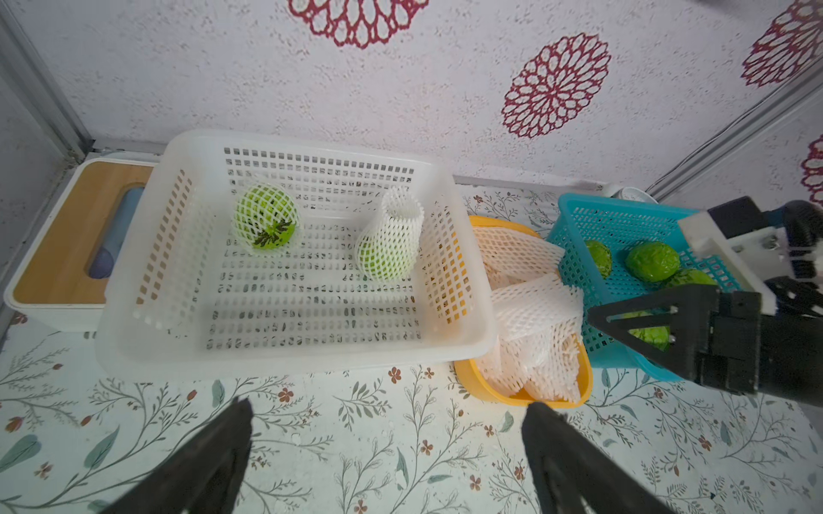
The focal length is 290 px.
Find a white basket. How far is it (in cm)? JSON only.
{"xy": [212, 311], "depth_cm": 33.4}
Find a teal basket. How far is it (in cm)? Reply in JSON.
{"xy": [624, 223], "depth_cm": 50.5}
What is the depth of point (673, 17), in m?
0.41
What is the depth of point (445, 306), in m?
0.36
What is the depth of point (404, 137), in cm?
51.7
